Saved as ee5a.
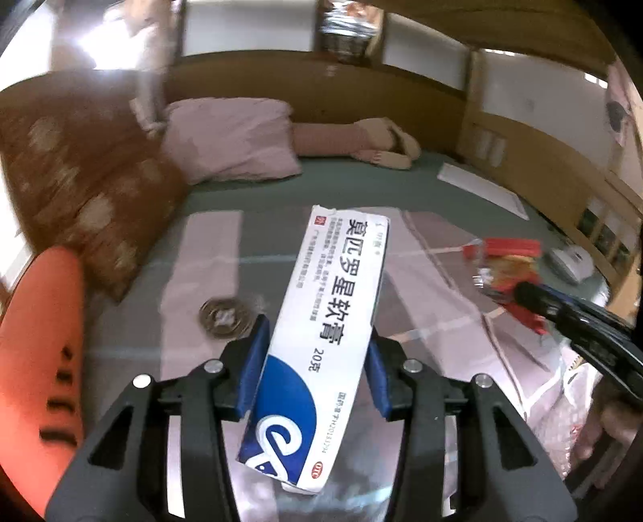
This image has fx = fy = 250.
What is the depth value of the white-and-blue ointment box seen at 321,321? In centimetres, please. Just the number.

10.1

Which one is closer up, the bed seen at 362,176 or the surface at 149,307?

surface at 149,307

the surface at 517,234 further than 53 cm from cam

Yep

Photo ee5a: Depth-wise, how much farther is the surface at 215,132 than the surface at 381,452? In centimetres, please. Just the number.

50.3

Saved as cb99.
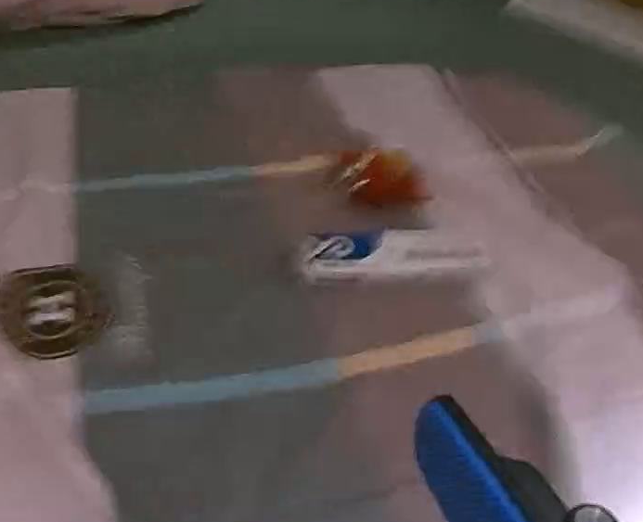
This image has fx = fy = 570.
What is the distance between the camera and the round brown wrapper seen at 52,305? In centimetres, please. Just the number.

33.5

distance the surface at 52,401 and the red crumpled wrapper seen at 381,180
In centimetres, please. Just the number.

28.9

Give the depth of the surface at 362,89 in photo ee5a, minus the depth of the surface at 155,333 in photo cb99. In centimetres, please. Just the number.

79.5

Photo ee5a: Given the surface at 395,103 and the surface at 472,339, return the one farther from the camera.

surface at 395,103

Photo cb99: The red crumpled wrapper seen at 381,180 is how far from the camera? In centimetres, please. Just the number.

44.3

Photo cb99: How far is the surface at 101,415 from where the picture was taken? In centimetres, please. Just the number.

28.7

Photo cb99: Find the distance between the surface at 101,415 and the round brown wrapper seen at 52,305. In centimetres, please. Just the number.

9.1

